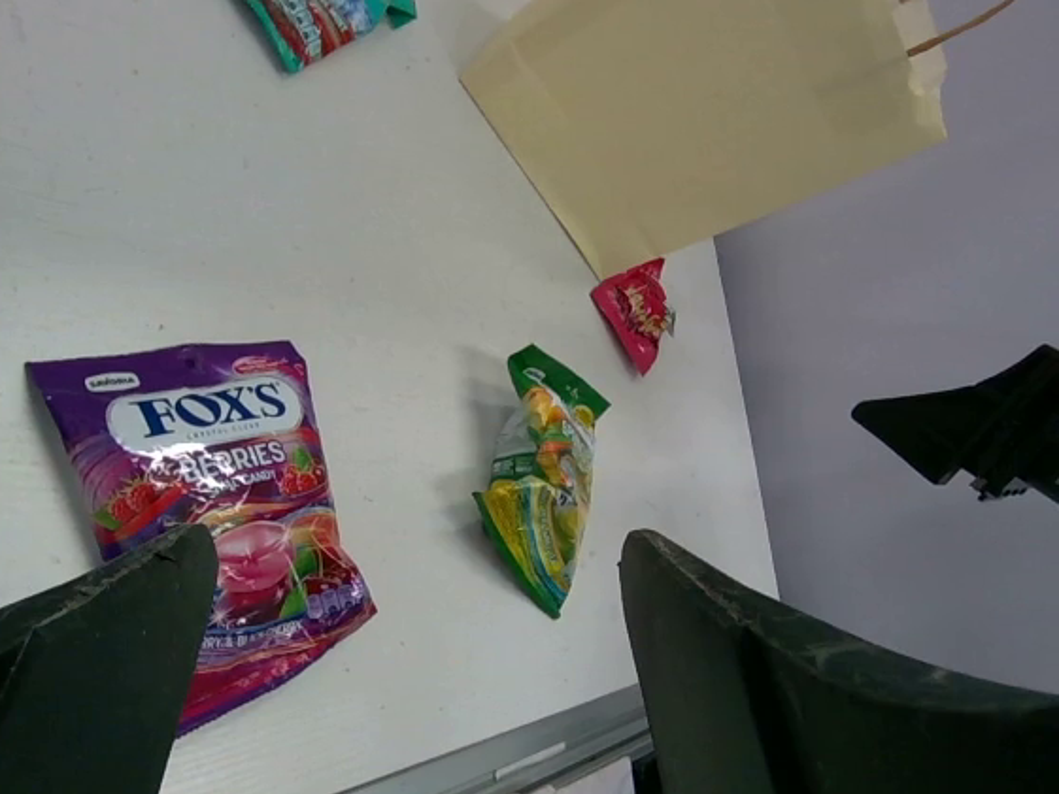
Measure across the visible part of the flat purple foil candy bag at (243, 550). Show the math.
Actual span ≈ 17.2 cm
Edges: (157, 350), (296, 674)
Span in the image = √((296 - 157)² + (674 - 350)²) = 353 px
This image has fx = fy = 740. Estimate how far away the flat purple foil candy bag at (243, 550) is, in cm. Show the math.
Distance from the camera = focal length · actual span / span in the image = 740 · 17.2 / 353 = 36.1 cm
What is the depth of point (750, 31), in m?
0.460
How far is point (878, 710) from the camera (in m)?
0.061
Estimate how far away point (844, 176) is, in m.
0.508
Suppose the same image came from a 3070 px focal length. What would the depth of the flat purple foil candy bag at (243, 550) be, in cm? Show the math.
Distance from the camera = focal length · actual span / span in the image = 3070 · 17.2 / 353 = 149.6 cm
